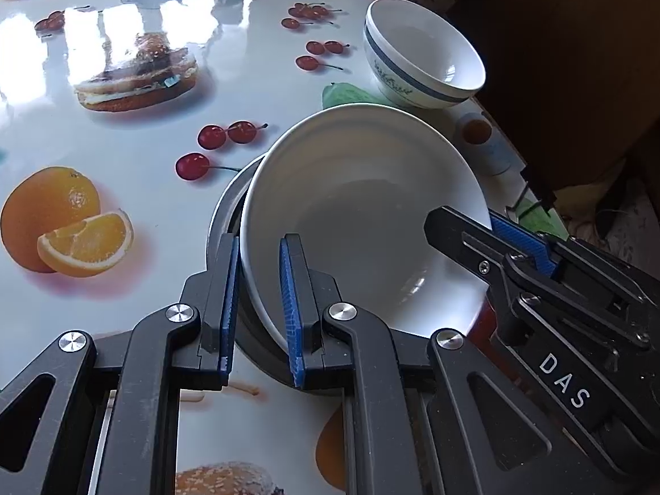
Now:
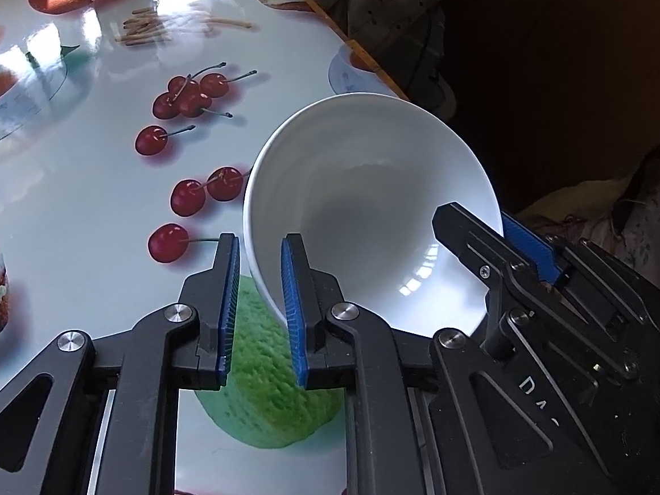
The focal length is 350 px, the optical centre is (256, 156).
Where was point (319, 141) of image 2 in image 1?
[391, 17]
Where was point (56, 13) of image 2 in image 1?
out of view
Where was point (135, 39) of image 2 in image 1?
out of view
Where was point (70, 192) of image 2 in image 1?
[244, 35]
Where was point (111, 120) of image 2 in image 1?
[265, 12]
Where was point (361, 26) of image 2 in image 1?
hidden
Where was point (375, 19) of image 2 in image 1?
hidden
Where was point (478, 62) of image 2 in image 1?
hidden
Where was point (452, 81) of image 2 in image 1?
hidden
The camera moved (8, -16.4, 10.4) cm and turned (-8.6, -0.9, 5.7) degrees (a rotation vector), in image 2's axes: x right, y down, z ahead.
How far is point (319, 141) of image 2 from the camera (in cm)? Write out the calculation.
Match in image 1: (391, 17)
Lens distortion: too large to triangulate
Depth by eye ~ 14.1 cm
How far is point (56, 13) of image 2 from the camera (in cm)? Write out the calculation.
Match in image 1: out of view, so can't triangulate
Depth by eye ~ 22.4 cm
